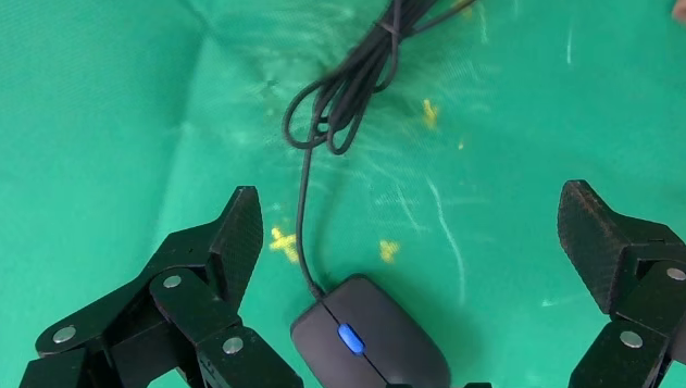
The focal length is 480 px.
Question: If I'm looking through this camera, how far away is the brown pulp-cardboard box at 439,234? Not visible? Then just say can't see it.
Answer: can't see it

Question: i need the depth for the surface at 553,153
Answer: 0.263 m

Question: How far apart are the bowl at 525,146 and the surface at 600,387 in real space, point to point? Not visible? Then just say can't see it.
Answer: can't see it

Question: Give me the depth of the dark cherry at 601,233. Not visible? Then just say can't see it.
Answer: can't see it

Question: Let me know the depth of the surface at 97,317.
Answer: 0.097 m

